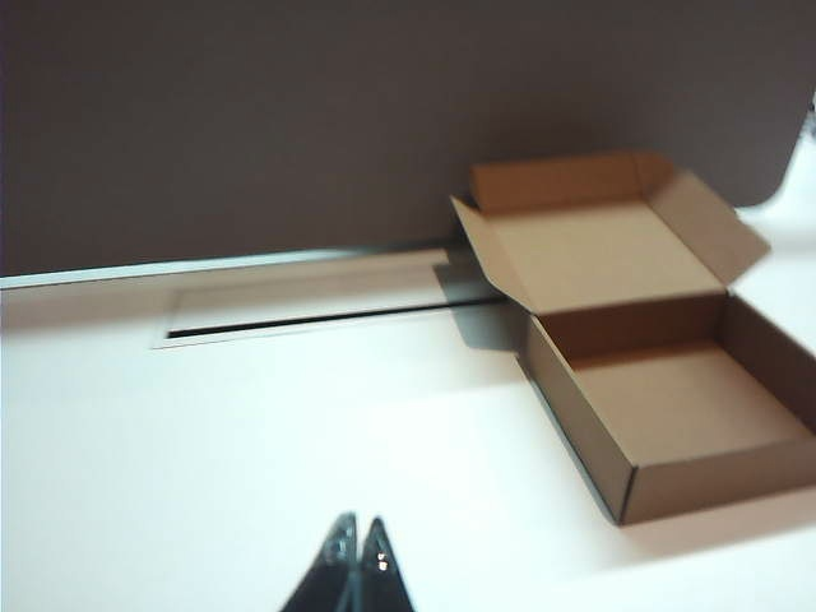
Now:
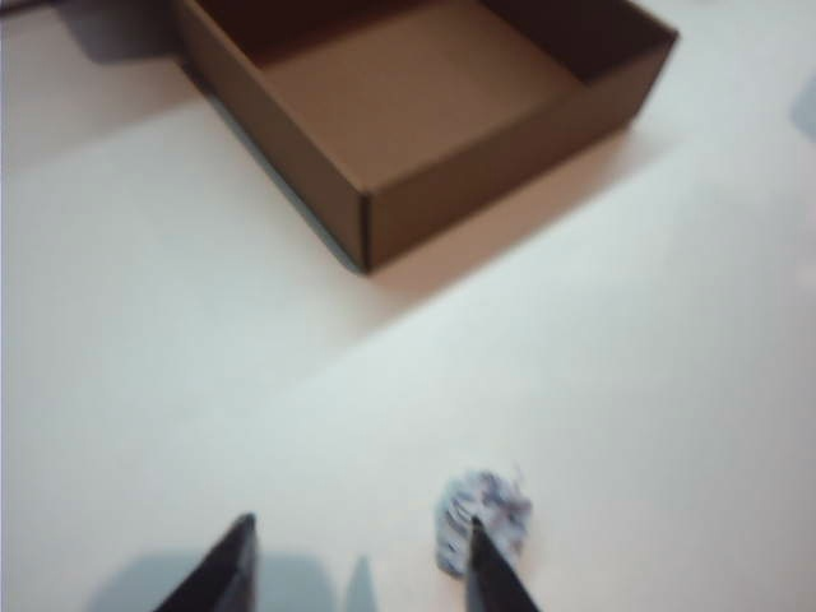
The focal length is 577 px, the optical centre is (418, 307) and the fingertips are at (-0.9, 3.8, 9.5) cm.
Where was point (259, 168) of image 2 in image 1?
[556, 434]
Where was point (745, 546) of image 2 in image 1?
out of view
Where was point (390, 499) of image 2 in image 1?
out of view
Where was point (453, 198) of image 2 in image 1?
[694, 491]
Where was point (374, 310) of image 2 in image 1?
[622, 553]
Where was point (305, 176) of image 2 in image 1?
[590, 447]
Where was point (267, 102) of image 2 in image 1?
[578, 395]
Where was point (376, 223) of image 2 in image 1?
[635, 491]
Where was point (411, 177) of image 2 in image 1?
[667, 465]
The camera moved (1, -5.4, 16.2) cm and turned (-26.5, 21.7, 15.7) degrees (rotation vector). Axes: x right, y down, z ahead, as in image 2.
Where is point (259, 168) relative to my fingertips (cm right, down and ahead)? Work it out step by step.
Match in image 1: (556, 434)
Lens distortion: small
With the camera's turn undone = (556, 434) rotated by (26.5, -21.7, -15.7) degrees = (325, 151)
Parallax in x = 325 - 259 = 66 px
Pixels from centre = 325 - 418 = -93 px
Depth = (focal length * move right - pixels from centre * move ahead) / parallax = (577 * 1 - (-93) * 16.2) / 66 = (577 - (-1506.6)) / 66 = 2083.6 / 66 = 31.6 cm
Right of the camera = (x - centre x) * depth / focal length = (259 - 418) * 31.6 / 577 = -8.7 cm
Down from the camera = (y - centre y) * depth / focal length = (168 - 307) * 31.6 / 577 = -7.6 cm
From the fingertips = (right, down, depth) - fingertips = (-8.7, -7.6, 31.6) - (-0.9, 3.8, 9.5) = (-7.8, -11.4, 22.1) cm
Would the fingertips close on that exact spot? no
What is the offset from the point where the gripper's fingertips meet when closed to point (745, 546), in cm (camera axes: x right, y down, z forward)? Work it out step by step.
Match in image 1: out of view, so can't triangulate
Depth ≈ 23.7 cm
Right of the camera ≈ 13.3 cm
Down from the camera ≈ 9.7 cm
From the fingertips = (right, down, depth) - fingertips = (13.3, 9.7, 23.7) - (-0.9, 3.8, 9.5) = (14.2, 5.9, 14.2) cm
Would the fingertips close on that exact spot? no
